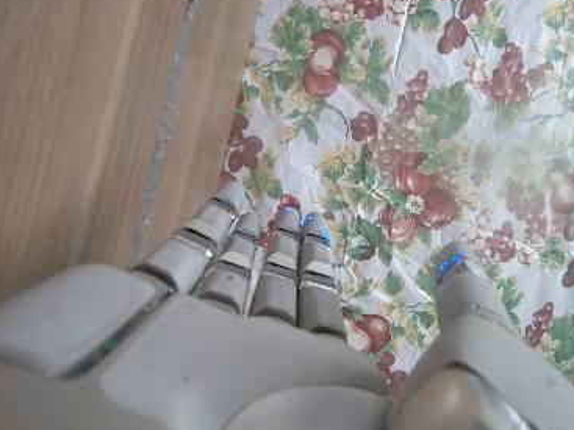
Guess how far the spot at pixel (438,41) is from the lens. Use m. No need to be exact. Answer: about 0.53 metres
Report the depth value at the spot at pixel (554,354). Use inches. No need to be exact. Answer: about 21 inches
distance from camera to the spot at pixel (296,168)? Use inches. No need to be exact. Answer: about 21 inches
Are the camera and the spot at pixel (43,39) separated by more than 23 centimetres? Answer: nope
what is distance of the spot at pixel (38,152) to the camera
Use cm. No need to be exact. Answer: about 16 centimetres
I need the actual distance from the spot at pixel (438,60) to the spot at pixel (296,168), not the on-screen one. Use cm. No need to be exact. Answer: about 27 centimetres
